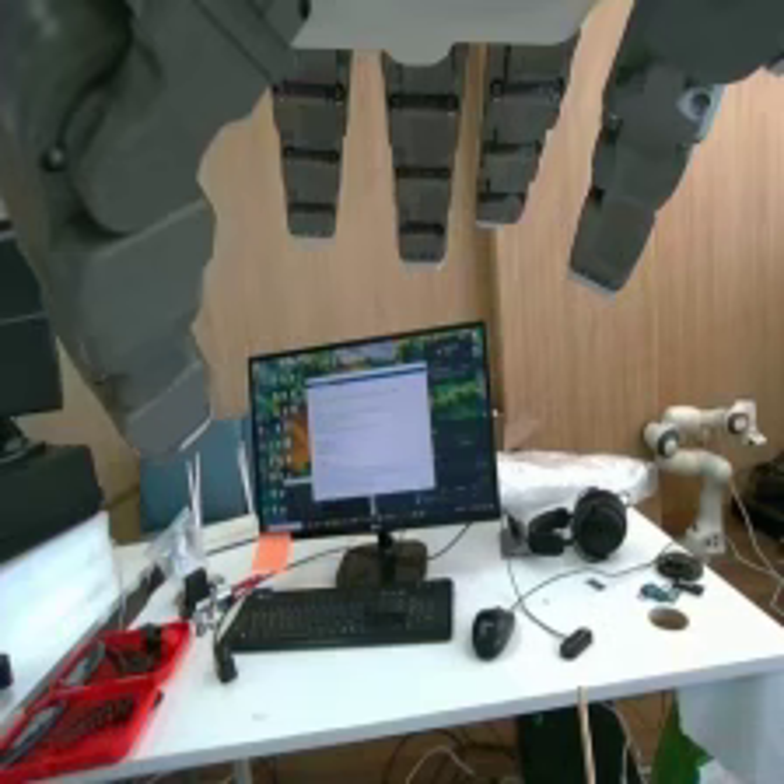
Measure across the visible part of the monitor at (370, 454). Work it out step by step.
Real size ≈ 53.6 cm
Endpoints: (257, 463), (490, 446)
Size in the image = √((490 − 257)² + (463 − 446)²) = 234 px
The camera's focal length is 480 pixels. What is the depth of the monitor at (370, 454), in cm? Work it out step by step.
Distance = focal length × real size / size in the image = 480 × 53.6 / 234 = 109.9 cm
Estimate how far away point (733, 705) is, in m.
0.740
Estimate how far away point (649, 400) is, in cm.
265.1
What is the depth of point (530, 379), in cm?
260.8
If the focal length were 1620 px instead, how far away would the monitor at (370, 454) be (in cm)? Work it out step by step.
Distance = focal length × real size / size in the image = 1620 × 53.6 / 234 = 371.1 cm
